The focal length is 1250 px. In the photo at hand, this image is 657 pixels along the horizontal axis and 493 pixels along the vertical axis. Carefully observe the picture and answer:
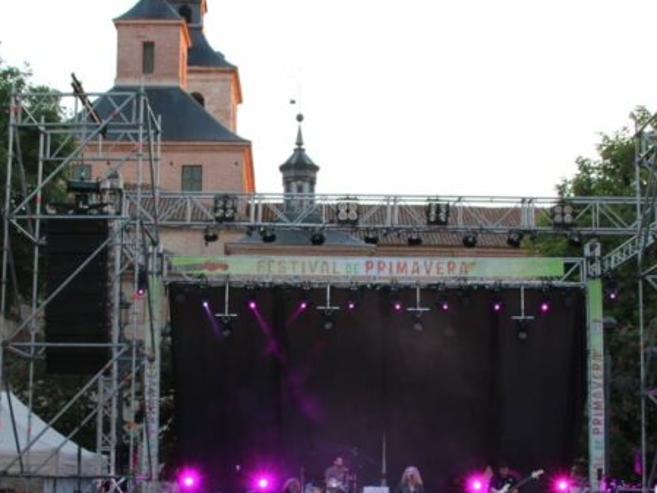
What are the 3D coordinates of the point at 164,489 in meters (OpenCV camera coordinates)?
(-2.75, 4.07, 20.76)

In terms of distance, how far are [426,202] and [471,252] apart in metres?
32.6

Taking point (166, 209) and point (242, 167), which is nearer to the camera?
point (166, 209)

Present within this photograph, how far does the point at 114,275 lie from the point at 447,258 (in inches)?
262

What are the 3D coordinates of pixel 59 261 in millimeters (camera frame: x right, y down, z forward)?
(-3546, 190, 16386)

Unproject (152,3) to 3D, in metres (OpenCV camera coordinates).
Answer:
(-7.96, -10.97, 57.11)

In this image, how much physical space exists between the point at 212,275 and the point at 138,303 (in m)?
2.25

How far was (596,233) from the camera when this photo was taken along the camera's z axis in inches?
752

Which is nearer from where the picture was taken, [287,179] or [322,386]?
[322,386]

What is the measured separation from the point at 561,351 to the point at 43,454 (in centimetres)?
917

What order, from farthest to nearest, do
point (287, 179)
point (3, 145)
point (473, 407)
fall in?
point (287, 179) → point (3, 145) → point (473, 407)

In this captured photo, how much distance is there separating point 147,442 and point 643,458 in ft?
23.4

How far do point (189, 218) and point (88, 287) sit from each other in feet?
14.9

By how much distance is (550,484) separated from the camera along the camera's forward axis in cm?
2145

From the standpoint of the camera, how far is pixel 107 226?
16430 millimetres

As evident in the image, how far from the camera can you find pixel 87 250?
16.4m

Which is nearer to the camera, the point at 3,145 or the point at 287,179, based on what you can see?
the point at 3,145

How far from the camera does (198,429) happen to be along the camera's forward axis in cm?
2178

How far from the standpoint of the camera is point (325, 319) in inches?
836

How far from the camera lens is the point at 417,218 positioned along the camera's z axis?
40382 millimetres

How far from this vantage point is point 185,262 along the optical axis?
2060 centimetres

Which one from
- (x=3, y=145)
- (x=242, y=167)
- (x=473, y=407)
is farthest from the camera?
(x=242, y=167)

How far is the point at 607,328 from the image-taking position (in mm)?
22728
